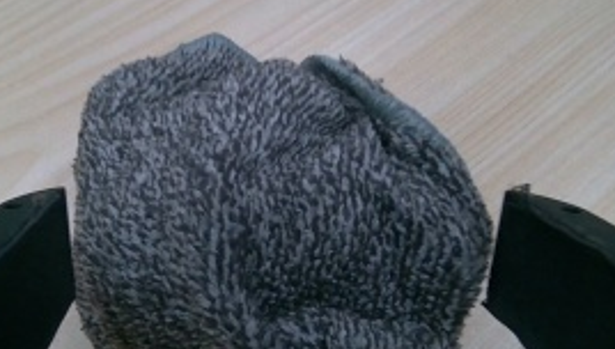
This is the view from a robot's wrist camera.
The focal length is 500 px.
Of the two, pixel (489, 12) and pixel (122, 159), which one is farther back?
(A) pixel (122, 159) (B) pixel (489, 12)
B
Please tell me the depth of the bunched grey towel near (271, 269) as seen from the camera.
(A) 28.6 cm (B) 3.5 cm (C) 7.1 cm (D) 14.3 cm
C
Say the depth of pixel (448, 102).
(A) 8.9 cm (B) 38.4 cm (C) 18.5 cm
C
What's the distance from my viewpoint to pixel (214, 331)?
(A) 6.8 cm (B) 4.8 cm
A
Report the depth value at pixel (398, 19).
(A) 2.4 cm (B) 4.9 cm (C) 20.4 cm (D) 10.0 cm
C
